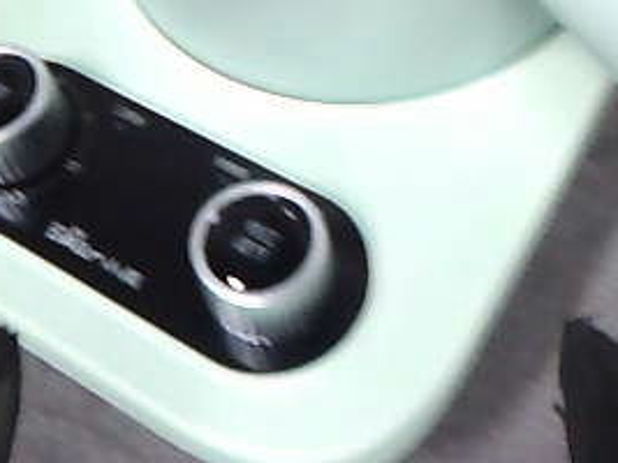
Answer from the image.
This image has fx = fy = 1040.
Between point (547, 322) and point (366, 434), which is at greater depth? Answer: Point (547, 322).
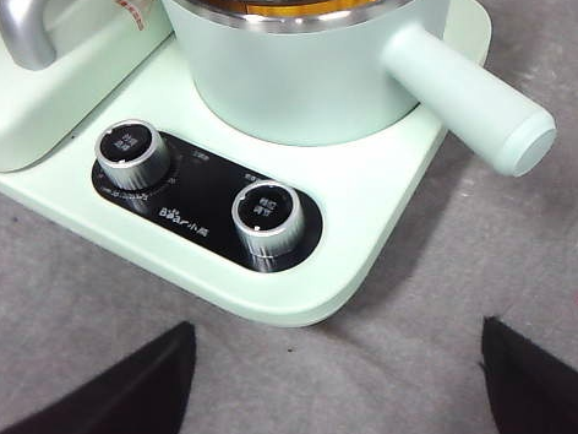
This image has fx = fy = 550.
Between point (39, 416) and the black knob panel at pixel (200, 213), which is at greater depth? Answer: The black knob panel at pixel (200, 213).
